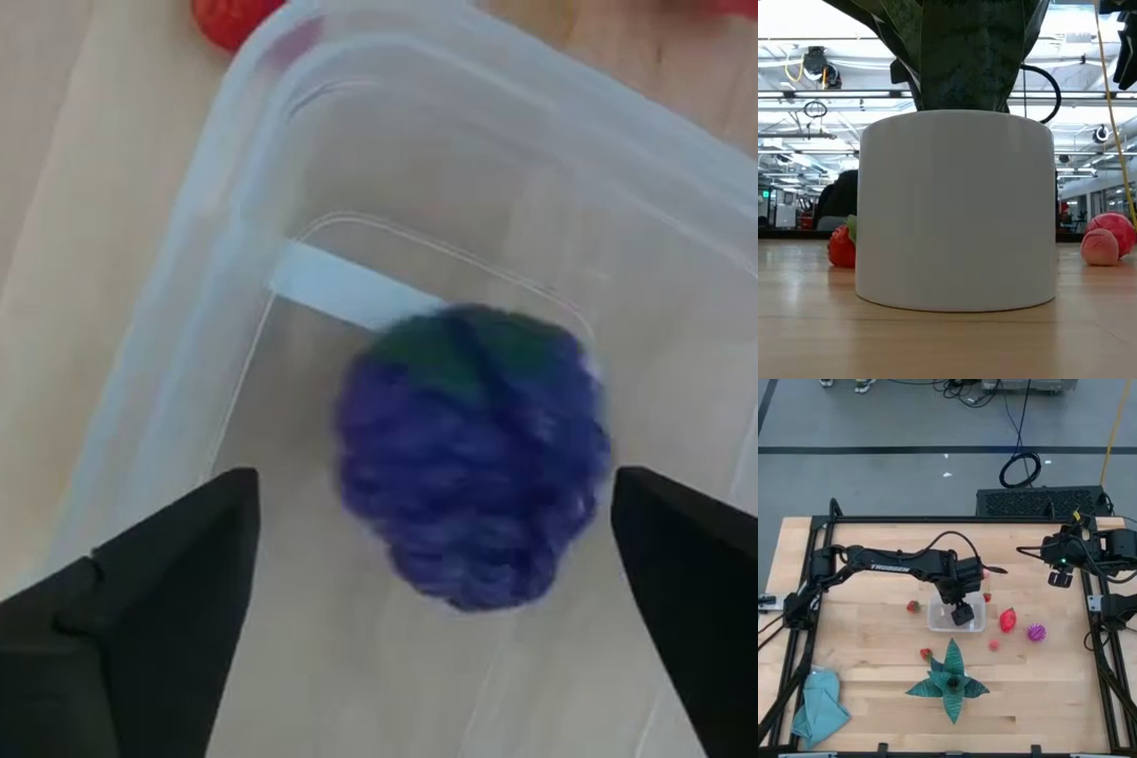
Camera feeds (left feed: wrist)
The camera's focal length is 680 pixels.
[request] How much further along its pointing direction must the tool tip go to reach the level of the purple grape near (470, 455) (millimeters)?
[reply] approx. 12 mm
